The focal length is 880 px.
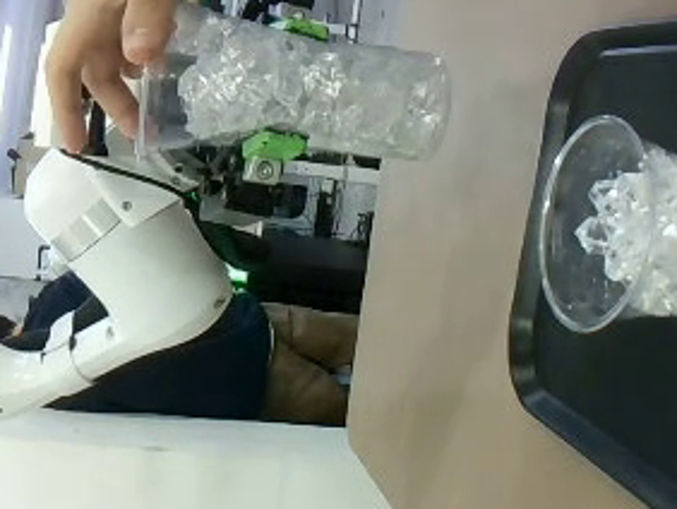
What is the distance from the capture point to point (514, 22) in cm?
71.8

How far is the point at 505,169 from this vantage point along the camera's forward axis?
27.79 inches

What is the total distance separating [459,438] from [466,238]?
174 millimetres

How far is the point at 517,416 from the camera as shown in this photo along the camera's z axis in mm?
630

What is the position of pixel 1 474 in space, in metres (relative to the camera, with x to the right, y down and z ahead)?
(-0.434, 0.277, 1.042)

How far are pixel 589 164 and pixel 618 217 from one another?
0.029m

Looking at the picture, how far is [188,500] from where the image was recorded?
1.088m

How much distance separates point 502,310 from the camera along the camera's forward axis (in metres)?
0.672

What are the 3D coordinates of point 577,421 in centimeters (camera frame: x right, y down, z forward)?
(15.3, 10.4, 53.7)

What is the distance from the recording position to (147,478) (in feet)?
3.540

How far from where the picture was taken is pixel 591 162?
367 millimetres

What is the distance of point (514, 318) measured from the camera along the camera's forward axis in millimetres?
629

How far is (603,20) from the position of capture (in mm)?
578

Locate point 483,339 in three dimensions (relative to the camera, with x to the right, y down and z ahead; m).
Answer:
(0.119, 0.068, 0.704)
